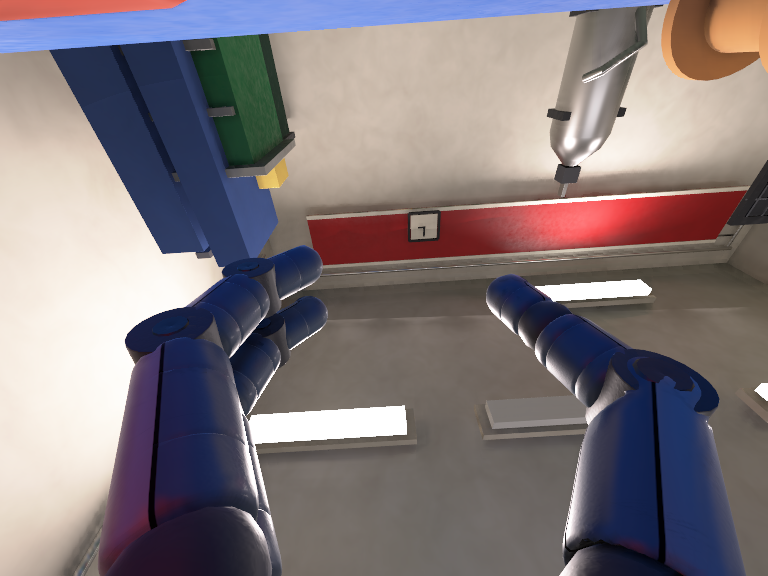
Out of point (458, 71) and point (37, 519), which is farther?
point (458, 71)

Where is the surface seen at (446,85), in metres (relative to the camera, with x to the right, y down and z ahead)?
(0.821, -2.660, 3.997)

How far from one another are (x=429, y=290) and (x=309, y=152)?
9.967 ft

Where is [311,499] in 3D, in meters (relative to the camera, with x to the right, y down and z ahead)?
(-0.713, 2.079, 2.991)

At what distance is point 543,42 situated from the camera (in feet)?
12.358

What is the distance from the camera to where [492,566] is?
2519mm

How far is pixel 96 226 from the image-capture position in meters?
2.086

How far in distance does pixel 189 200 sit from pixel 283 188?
314.7cm

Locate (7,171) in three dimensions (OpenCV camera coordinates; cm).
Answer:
(-198.8, -61.5, 160.7)

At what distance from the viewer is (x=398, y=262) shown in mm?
5308

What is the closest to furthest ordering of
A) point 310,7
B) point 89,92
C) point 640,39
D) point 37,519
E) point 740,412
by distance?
point 310,7
point 89,92
point 37,519
point 640,39
point 740,412

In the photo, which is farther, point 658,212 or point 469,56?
point 658,212

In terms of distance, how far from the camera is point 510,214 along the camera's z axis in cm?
486.0

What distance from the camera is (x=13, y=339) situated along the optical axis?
5.201 ft

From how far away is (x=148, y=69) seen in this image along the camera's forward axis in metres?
1.411

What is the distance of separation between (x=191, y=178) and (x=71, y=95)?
117.4 cm

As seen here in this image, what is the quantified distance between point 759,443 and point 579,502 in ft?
17.097

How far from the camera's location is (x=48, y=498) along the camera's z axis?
1.696m

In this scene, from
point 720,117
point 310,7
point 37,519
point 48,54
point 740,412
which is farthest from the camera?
point 720,117

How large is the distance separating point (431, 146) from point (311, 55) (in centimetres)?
190.6

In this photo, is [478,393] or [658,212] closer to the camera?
[478,393]

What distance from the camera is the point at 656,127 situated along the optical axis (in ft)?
14.342

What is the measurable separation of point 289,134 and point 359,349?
120.56 inches
